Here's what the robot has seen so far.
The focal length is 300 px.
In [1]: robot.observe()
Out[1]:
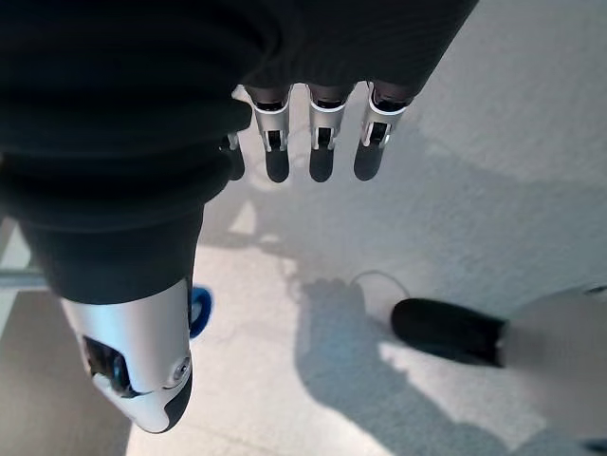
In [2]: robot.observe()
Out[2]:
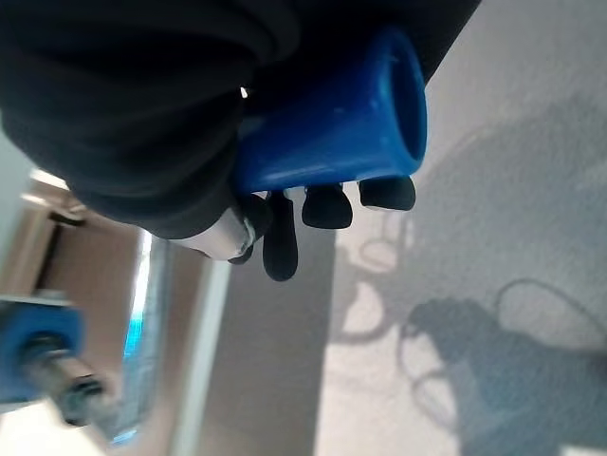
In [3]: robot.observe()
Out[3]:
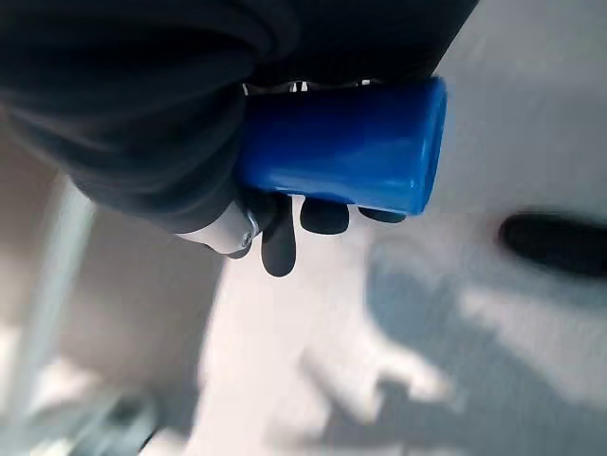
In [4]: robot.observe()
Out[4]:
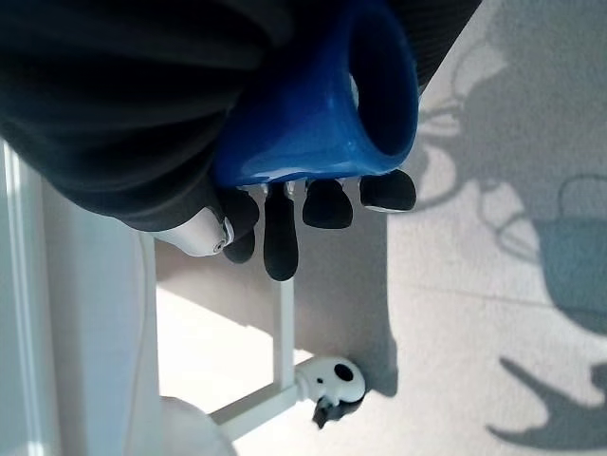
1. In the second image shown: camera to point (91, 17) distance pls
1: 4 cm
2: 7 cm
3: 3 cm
1
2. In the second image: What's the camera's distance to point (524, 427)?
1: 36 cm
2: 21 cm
1
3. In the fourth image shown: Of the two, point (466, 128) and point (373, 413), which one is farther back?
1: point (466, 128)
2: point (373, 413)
2
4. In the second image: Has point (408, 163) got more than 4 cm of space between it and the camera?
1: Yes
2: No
1
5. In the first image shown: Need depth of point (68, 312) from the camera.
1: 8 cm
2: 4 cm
1
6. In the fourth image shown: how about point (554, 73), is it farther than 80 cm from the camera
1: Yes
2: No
2
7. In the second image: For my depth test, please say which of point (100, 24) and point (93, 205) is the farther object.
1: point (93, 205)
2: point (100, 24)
1
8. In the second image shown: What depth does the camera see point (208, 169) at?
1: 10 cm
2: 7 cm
2
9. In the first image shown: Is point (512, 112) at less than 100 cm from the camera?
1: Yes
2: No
1
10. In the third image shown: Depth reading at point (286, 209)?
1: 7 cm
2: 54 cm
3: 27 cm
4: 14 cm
4
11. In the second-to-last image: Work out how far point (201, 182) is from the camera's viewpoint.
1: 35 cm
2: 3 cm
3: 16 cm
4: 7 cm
4
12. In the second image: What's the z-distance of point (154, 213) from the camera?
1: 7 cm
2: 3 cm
1
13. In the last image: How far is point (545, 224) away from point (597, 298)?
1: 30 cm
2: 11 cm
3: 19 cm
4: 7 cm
2
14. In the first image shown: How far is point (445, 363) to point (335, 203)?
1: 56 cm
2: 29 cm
2
